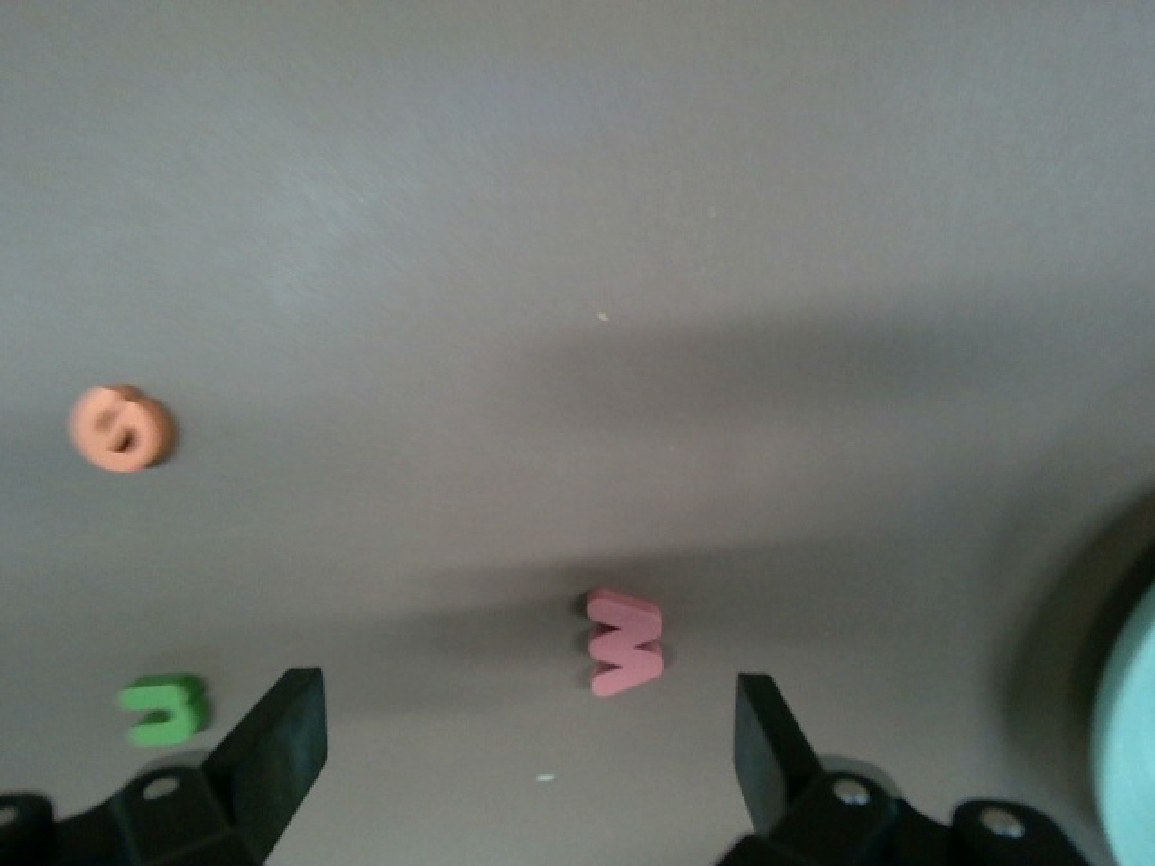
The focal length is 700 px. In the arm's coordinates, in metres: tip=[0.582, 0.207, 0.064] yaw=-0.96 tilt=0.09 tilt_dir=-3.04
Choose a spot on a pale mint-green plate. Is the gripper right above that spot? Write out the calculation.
Pale mint-green plate: pixel (1125, 704)
Going straight down, the gripper lands at: (556, 576)
Error right in the image ~ 0.173 m
Error up in the image ~ -0.031 m
Image right, in the arm's axes = (cos(yaw), sin(yaw)) = (cos(-0.96), sin(-0.96)) = (0.574, -0.819)
Image up, in the arm's axes = (-sin(yaw), cos(yaw)) = (0.819, 0.574)
Move = error right * image right + error up * image up = 0.173 * (0.574, -0.819) + (-0.031) * (0.819, 0.574) = (0.074, -0.159) m
Target = tip + move = (0.582, 0.207) + (0.074, -0.159) = (0.656, 0.048) m
Length of the move = sqrt(0.074**2 + (-0.159)**2) = 0.175 m
Lined up (within 0.02 m)? 0.175 >= 0.02, so no
